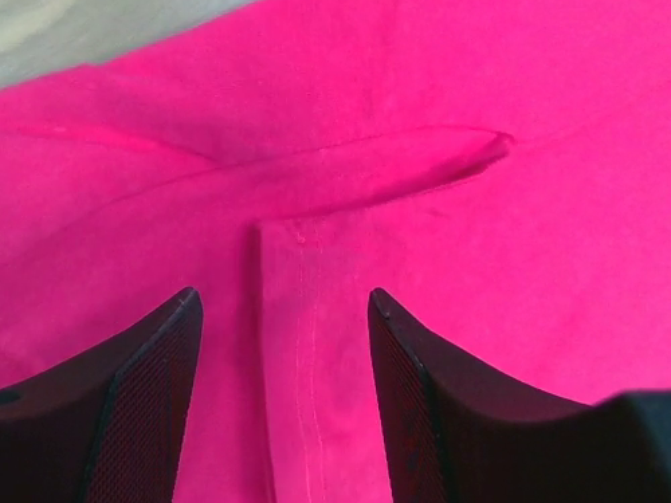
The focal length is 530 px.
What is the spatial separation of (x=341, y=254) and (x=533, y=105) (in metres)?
0.104

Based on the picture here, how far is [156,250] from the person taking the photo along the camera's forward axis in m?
0.178

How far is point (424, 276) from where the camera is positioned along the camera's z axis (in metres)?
0.219

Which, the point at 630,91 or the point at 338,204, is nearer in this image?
the point at 338,204

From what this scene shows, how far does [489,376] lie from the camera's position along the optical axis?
0.088 metres

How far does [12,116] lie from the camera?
5.88 inches

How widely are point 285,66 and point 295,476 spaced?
0.160m

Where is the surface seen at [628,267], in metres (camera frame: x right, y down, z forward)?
(0.140, 0.008, 0.259)

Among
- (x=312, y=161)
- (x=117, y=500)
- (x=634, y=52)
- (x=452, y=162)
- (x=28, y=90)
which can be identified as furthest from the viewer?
(x=634, y=52)

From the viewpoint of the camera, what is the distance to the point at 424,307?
0.726ft

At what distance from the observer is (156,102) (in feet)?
0.548

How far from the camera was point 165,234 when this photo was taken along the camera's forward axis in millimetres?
178

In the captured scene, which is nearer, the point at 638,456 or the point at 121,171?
the point at 638,456

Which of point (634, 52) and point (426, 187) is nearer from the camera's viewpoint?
point (426, 187)

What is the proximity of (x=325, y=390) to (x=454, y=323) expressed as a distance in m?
0.062

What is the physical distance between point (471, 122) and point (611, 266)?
0.341 ft

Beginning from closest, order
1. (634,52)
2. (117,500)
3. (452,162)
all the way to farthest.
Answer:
(117,500) → (452,162) → (634,52)

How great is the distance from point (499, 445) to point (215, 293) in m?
0.153

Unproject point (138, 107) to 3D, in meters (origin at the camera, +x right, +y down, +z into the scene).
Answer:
(-0.064, -0.046, 0.165)

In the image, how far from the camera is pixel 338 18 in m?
0.187

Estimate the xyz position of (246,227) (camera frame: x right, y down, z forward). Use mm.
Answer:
(-33, -9, 189)

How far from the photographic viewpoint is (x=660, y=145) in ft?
0.829

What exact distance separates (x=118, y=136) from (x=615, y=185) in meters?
0.215
